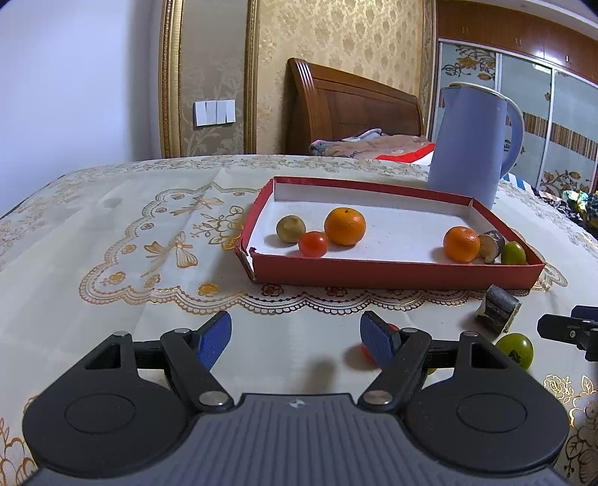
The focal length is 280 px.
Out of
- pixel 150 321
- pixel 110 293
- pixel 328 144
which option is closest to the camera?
pixel 150 321

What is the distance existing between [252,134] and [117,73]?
59.0 cm

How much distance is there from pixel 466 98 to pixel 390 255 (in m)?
0.346

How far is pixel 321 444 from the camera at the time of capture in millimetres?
46

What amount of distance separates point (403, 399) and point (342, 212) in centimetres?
23.4

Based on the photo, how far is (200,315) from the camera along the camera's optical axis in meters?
0.194

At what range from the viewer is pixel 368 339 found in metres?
0.127

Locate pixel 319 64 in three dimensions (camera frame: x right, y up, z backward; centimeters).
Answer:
(12.1, 96.1, -123.4)

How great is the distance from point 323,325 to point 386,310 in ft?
0.177

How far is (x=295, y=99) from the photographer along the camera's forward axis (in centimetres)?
120.4

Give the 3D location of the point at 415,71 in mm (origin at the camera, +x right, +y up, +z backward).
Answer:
(1160, 1724, -2136)

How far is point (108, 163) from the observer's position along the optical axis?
28.95 inches

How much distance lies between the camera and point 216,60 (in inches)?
31.21

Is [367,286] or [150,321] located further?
[367,286]

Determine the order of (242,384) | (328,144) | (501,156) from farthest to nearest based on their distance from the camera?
(328,144) > (501,156) > (242,384)

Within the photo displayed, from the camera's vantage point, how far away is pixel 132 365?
0.069 m

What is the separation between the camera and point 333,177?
0.507 metres

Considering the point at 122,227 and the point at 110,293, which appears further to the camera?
the point at 122,227

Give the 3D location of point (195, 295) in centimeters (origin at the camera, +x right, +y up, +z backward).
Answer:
(-8.1, -3.7, -21.2)

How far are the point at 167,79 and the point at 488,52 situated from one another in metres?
3.629

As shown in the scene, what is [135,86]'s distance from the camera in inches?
27.31

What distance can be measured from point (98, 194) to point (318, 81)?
114.9 centimetres

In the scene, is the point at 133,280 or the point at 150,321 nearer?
the point at 150,321
